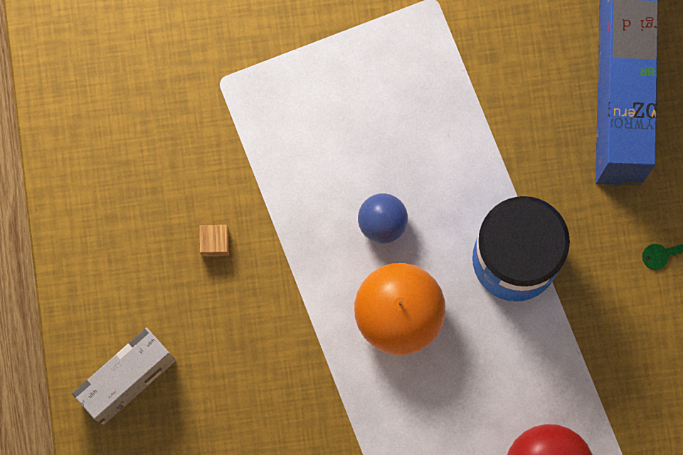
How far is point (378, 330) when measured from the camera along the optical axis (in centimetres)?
183.8

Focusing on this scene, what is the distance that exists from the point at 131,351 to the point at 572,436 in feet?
1.21

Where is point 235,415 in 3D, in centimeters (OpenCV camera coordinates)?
(-9.0, 16.0, 188.9)

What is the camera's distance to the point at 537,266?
5.889 ft

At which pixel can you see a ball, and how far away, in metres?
(383, 218), 1.871 metres

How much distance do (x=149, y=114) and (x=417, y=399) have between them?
339 mm

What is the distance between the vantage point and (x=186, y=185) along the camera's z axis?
1.92m

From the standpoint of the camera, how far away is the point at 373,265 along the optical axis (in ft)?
6.26

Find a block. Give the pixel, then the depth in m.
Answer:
(214, 240), 1.889 m

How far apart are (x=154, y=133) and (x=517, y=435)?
1.334 feet

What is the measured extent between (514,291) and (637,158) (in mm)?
148

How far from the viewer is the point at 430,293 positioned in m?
1.84

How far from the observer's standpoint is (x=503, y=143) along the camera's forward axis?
192.3 centimetres

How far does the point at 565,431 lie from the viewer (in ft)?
6.01

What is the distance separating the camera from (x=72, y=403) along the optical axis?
1892mm

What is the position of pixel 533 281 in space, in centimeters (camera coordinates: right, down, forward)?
(15.5, 4.3, 179.4)
